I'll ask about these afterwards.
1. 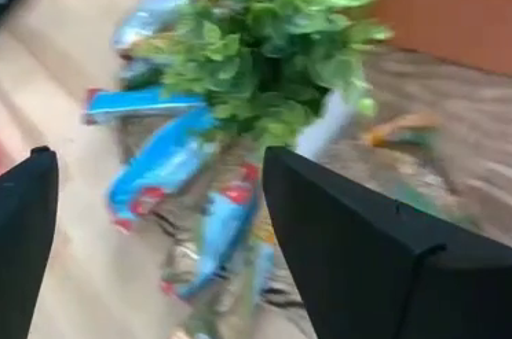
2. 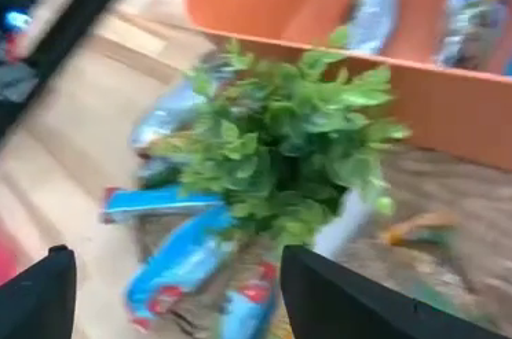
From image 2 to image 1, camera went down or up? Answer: down
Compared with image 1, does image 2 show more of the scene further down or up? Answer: up
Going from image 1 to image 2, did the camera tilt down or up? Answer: up
